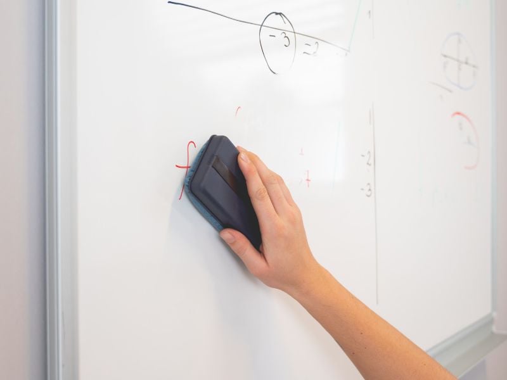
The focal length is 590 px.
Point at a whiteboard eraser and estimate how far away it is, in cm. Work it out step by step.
Location: (222, 189)
Opposite edges: (204, 145), (256, 247)
Span in pixels = sqrt((256 - 204)^2 + (247 - 145)^2) = 114 px
Real span ≈ 12.5 cm
Distance from the camera = focal length * real span / span in pixels = 590 * 12.5 / 114 = 64.7 cm
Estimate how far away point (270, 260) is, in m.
0.66
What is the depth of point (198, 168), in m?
0.62
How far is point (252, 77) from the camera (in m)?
0.70
